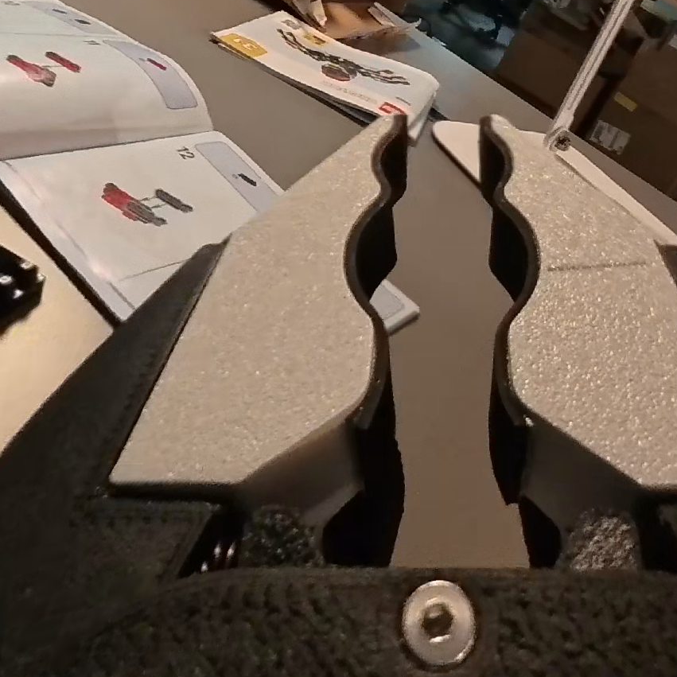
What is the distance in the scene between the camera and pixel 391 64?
1.453 feet

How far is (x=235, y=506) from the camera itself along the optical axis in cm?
7.2

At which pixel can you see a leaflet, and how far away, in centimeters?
(334, 68), 41.0 centimeters

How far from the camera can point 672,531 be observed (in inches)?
2.45

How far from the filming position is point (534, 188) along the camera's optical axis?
0.10 m

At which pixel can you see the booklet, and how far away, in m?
(36, 101), 0.252 m

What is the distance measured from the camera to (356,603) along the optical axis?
0.193 ft

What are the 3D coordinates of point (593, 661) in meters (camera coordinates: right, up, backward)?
(0.020, -0.023, -0.053)

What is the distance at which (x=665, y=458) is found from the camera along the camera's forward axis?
6.6cm

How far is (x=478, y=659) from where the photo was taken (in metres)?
0.06

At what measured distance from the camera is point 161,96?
29.0cm
